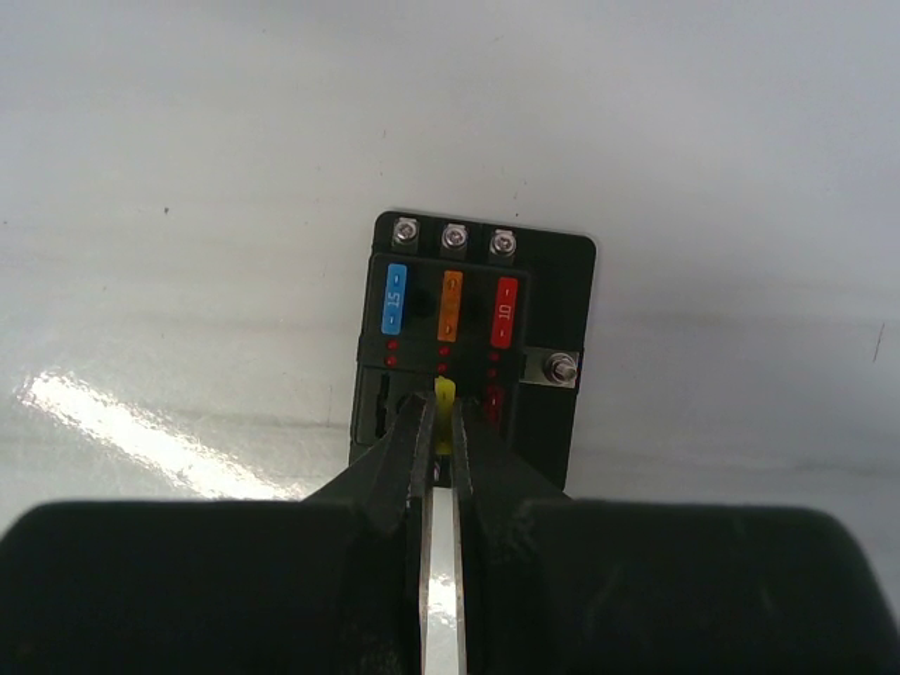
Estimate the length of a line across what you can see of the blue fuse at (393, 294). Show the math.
Physical size ≈ 2.0 cm
Edges: (390, 335), (397, 264)
Apparent size = sqrt((397 - 390)^2 + (335 - 264)^2) = 71 px
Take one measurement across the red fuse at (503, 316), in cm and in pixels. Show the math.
Physical size ≈ 2.0 cm
Edges: (500, 348), (509, 277)
Apparent size = sqrt((509 - 500)^2 + (348 - 277)^2) = 72 px
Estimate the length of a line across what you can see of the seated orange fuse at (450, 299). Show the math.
Physical size ≈ 2.0 cm
Edges: (447, 340), (453, 270)
Apparent size = sqrt((453 - 447)^2 + (340 - 270)^2) = 70 px
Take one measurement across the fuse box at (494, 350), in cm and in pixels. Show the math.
Physical size ≈ 7.1 cm
Edges: (360, 334), (582, 361)
Apparent size = sqrt((582 - 360)^2 + (361 - 334)^2) = 224 px
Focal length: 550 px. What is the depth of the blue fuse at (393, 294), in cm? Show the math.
Depth = focal length * physical size / apparent size = 550 * 2.0 / 71 = 15.5 cm
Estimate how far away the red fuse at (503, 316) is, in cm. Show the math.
Depth = focal length * physical size / apparent size = 550 * 2.0 / 72 = 15.3 cm
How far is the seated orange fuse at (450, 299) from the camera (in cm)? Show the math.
Depth = focal length * physical size / apparent size = 550 * 2.0 / 70 = 15.7 cm
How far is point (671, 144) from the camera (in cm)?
17.9
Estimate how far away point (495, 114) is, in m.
0.17
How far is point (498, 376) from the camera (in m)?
0.16
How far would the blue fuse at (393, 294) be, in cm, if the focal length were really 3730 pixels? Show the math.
Depth = focal length * physical size / apparent size = 3730 * 2.0 / 71 = 105.1 cm
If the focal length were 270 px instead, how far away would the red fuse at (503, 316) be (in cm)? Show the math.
Depth = focal length * physical size / apparent size = 270 * 2.0 / 72 = 7.5 cm
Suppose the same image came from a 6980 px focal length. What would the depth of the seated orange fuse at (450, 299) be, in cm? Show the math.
Depth = focal length * physical size / apparent size = 6980 * 2.0 / 70 = 199.4 cm
